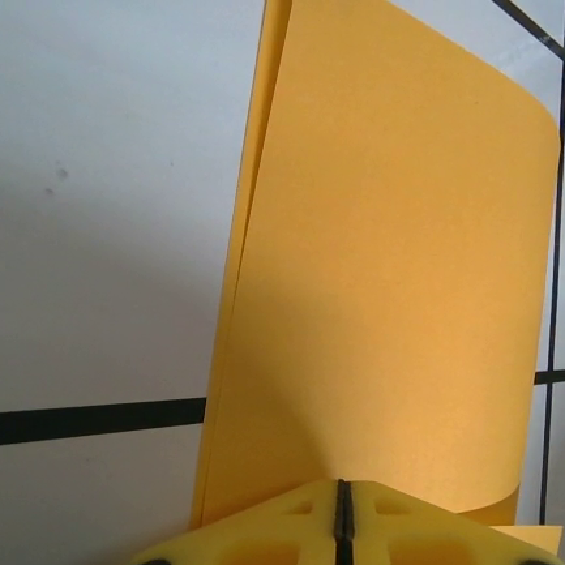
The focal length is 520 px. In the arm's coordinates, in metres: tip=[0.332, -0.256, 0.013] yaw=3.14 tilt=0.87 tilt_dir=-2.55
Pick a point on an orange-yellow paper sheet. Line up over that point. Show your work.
Orange-yellow paper sheet: at (381, 307)
Going straight down, the gripper lands at: (324, 496)
Offset right in the image ≈ 0.015 m
Offset up in the image ≈ 0.036 m
Image right, in the arm's axes = (cos(yaw), sin(yaw)) = (cos(3.14), sin(3.14)) = (-1.000, 0.002)
Image up, in the arm's axes = (-sin(yaw), cos(yaw)) = (-0.002, -1.000)
Move = offset right × image right + offset up × image up = 0.015 × (-1.000, 0.002) + 0.036 × (-0.002, -1.000) = (-0.015, -0.036) m
Goal = tip + move = (0.332, -0.256) + (-0.015, -0.036) = (0.317, -0.292) m
Length of the move = √((-0.015)² + (-0.036)²) = 0.039 m
Lined up before the move (within 0.02 m)? 0.039 ≥ 0.02, so no
